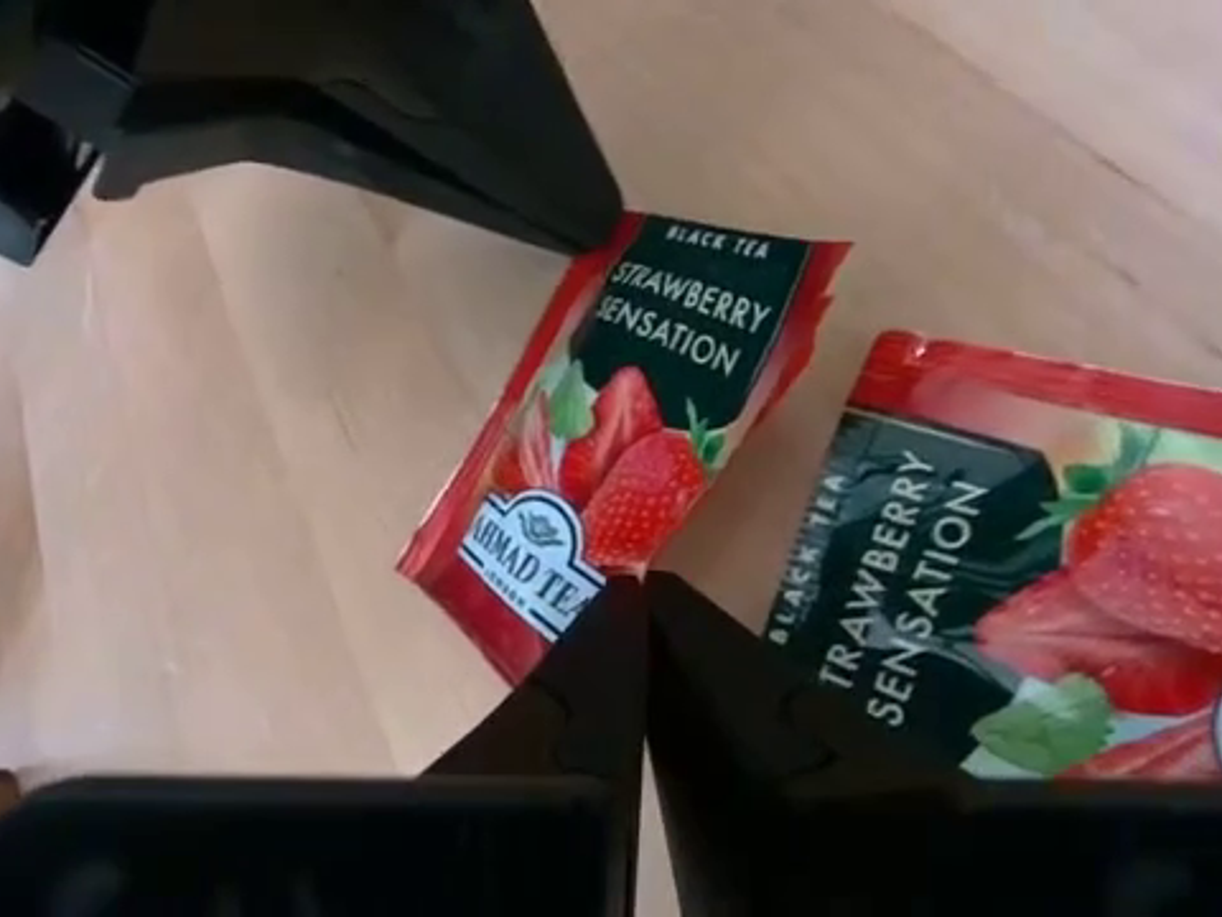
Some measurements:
What distance separates the red strawberry sachet located at x=670, y=345 from the camera? Round it.
Close to 5 inches.
